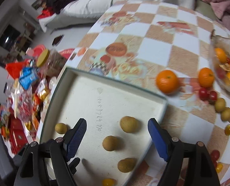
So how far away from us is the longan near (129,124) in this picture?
132 mm.
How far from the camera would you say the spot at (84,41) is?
260 mm.
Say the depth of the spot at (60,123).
175 mm.
